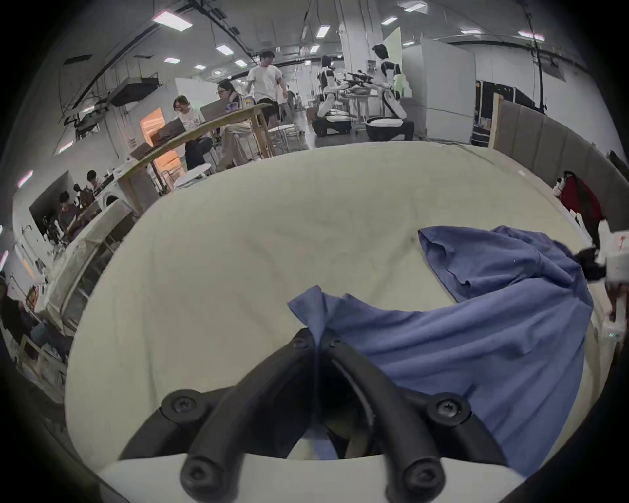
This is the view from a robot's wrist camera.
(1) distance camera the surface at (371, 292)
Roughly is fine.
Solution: Its depth is about 22 centimeters.
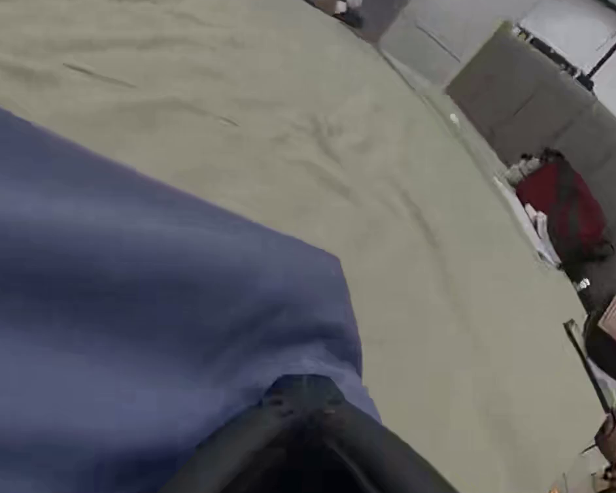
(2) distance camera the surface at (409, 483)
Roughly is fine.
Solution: Its depth is about 7 centimeters.
